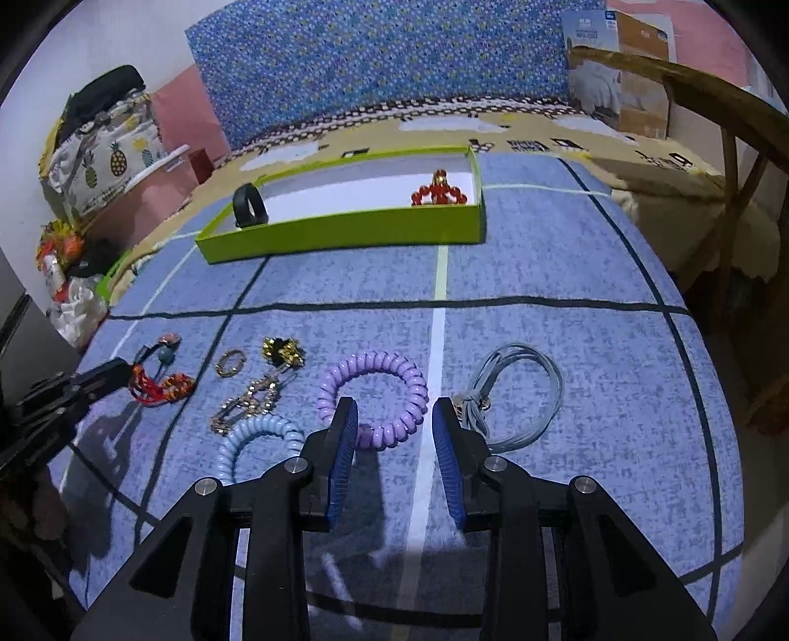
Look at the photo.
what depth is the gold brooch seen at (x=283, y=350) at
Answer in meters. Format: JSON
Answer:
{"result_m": 0.166}
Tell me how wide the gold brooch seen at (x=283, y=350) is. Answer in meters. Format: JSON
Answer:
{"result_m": 0.018}
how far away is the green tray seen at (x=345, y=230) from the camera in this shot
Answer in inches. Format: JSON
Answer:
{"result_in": 8.9}
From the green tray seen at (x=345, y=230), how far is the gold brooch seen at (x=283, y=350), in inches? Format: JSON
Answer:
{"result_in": 4.4}
